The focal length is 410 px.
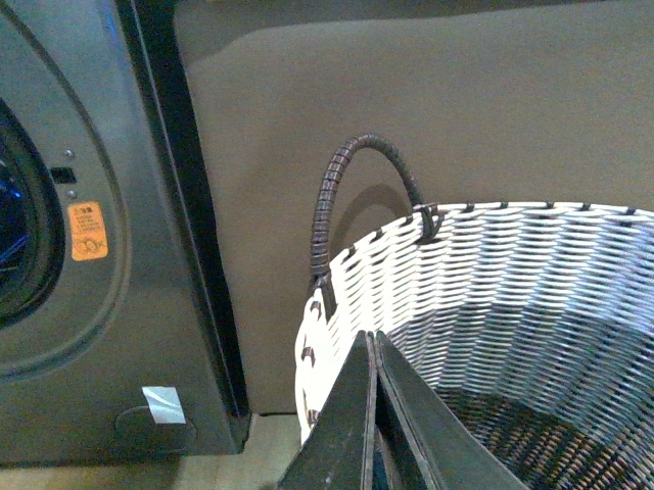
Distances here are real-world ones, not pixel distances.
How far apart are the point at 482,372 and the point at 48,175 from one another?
50.9 cm

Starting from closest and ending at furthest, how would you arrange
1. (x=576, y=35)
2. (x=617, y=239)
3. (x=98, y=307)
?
(x=576, y=35) → (x=617, y=239) → (x=98, y=307)

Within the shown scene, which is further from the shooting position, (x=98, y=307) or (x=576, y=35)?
(x=98, y=307)

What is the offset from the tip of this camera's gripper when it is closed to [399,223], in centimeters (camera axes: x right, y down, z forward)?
(5.1, -4.5, 23.6)

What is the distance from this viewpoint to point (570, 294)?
42.0 centimetres

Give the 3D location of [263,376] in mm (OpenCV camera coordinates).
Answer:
(-85, 168, 540)

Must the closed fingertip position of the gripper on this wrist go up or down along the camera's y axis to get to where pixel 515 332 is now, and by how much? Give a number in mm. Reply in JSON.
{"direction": "down", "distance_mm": 70}

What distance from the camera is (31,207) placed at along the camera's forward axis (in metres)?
0.382

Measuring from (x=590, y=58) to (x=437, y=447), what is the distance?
1.234ft

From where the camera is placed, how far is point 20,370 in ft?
1.649

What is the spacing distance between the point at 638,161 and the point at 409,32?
0.244 meters

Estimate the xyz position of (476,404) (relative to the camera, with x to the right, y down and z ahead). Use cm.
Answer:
(18.9, 19.7, 51.3)

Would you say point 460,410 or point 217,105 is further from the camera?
point 460,410

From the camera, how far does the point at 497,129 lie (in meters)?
0.355

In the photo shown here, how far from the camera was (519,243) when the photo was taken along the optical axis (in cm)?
39.1

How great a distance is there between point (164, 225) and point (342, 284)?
0.194 m

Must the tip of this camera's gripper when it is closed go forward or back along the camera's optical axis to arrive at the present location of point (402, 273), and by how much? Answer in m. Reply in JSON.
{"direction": "forward", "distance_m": 0.271}

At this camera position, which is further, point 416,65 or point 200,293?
point 200,293

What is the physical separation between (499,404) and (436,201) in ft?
0.955

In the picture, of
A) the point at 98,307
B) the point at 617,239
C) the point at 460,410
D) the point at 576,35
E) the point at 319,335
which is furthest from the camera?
the point at 460,410

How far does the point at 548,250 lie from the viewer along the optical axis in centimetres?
39.6

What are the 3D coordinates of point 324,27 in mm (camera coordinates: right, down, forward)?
(-2, -174, 316)

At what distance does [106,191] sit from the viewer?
14.52 inches

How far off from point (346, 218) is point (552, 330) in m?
0.263

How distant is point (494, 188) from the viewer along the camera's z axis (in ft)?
1.268

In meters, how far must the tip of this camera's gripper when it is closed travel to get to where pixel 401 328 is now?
0.324

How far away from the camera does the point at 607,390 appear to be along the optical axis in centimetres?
45.0
